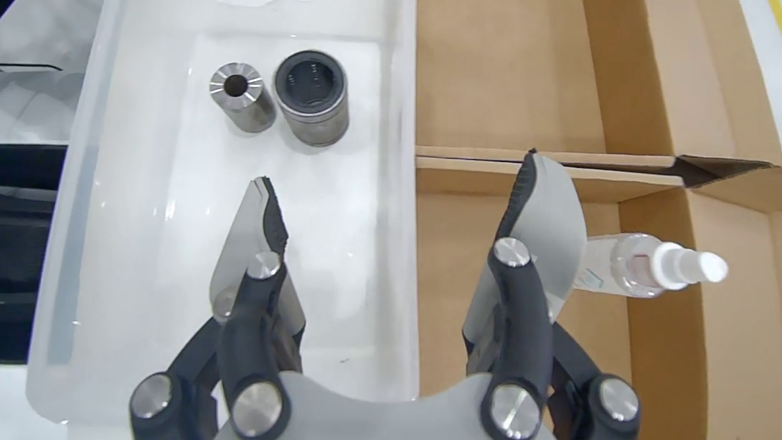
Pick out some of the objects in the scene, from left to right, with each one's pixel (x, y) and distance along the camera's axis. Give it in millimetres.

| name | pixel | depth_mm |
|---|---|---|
| metal cylinder | [237, 88] | 260 |
| metal cylinder | [311, 86] | 258 |
| clear plastic spray bottle | [630, 265] | 199 |

